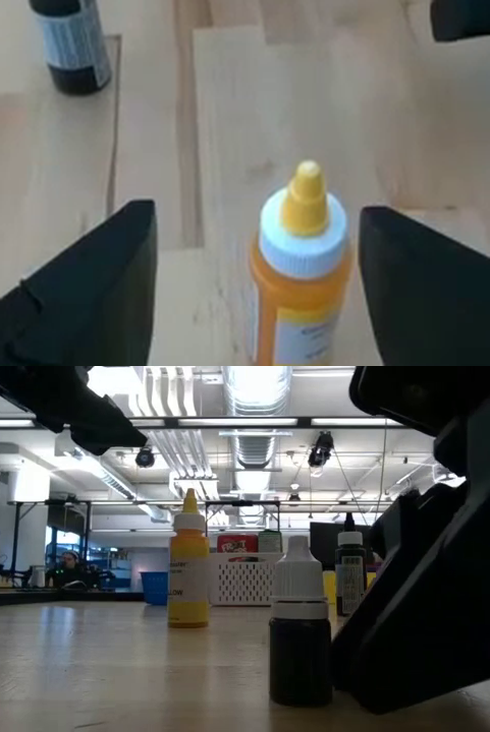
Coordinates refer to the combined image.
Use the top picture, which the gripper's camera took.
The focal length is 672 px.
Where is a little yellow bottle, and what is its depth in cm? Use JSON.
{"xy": [296, 277], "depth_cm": 20.9}
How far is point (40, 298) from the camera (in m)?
0.072
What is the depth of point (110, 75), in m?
0.390
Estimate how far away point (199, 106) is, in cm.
37.3
